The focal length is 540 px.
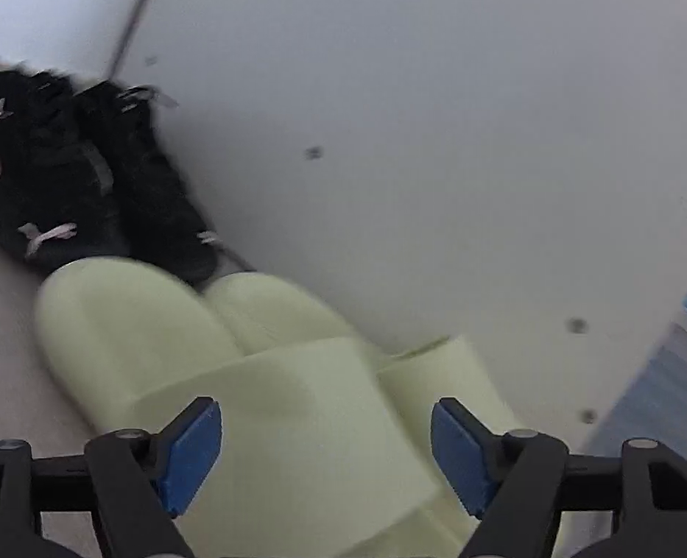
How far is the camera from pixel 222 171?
0.439 metres

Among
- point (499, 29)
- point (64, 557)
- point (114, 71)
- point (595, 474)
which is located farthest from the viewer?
point (114, 71)

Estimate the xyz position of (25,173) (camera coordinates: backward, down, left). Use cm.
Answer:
(-30.9, -6.9, 20.4)

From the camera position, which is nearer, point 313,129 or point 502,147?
point 502,147

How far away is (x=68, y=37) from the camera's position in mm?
450

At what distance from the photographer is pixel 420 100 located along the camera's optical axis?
0.348 metres

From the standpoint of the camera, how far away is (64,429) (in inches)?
8.51

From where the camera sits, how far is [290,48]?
1.300 feet

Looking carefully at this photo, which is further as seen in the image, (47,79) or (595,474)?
(47,79)

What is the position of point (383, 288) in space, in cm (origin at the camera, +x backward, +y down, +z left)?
(-37.3, 0.7, -2.7)

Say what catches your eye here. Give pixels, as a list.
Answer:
- slides (255, 393)

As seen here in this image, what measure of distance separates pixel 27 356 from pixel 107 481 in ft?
0.685

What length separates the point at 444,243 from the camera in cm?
35.0

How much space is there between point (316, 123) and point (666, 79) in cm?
24.4

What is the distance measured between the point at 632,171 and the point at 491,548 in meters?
0.298

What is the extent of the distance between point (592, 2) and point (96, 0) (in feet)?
1.439

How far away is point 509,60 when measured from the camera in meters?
0.317

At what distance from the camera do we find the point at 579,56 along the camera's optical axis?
297 millimetres
